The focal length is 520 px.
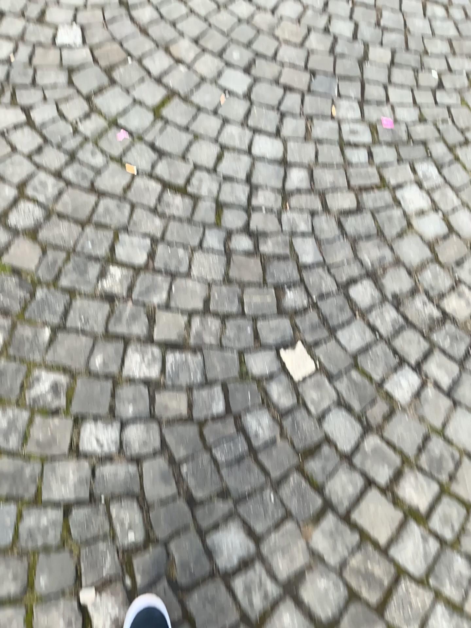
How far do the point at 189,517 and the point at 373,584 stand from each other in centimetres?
43

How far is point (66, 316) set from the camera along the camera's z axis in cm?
136

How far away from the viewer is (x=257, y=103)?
1.76 metres

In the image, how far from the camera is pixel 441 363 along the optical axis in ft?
4.68

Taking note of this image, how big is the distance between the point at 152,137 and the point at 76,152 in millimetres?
240

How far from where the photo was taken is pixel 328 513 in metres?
1.22

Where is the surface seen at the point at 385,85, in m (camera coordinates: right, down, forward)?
(0.54, -0.80, 1.87)

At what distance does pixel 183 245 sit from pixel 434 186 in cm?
85

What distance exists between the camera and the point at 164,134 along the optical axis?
5.45ft

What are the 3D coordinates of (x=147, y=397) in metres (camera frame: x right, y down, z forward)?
(-0.22, 0.22, 1.28)

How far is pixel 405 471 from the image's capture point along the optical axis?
1.28m

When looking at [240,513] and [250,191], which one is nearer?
[240,513]

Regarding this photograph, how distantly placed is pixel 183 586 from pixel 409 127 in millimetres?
1565

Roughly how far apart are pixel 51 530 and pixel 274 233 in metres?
0.97

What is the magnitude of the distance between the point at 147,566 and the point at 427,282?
107cm

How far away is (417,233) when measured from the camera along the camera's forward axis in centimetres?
161

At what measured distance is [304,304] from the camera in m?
1.45

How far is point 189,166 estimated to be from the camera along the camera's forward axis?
63.7 inches

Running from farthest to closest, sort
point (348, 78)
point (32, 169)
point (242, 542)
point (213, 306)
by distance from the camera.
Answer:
point (348, 78) > point (32, 169) > point (213, 306) > point (242, 542)

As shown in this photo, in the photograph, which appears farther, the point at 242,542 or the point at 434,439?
the point at 434,439

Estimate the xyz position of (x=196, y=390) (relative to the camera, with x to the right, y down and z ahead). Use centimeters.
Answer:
(-10, 21, 131)

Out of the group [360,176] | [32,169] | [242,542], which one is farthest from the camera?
[360,176]

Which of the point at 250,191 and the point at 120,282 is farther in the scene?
the point at 250,191
